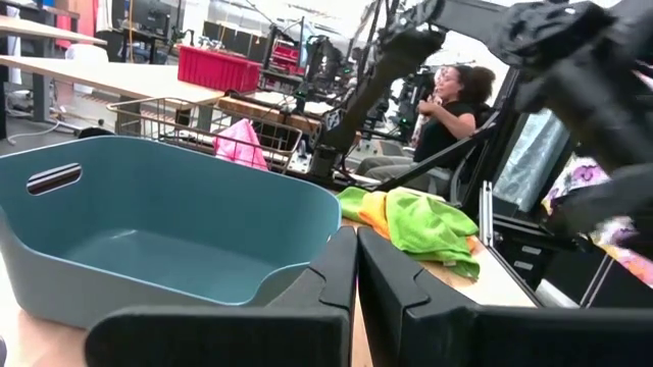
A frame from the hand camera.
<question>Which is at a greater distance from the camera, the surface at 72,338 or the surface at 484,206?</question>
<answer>surface at 484,206</answer>
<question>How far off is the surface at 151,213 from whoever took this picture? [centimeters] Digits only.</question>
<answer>41.0</answer>
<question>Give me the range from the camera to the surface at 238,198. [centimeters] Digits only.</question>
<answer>40.3</answer>
